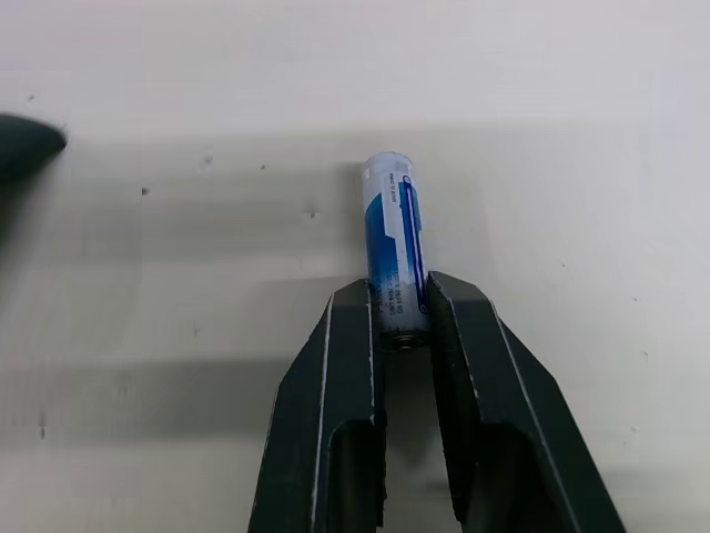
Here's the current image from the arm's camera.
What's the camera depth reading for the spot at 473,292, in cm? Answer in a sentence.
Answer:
Its depth is about 8.1cm.
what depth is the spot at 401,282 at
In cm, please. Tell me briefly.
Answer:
Approximately 9.2cm.
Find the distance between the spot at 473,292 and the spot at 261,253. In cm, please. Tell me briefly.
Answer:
Approximately 5.5cm.
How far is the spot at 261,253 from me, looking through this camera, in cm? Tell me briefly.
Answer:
Looks like 11.1cm.
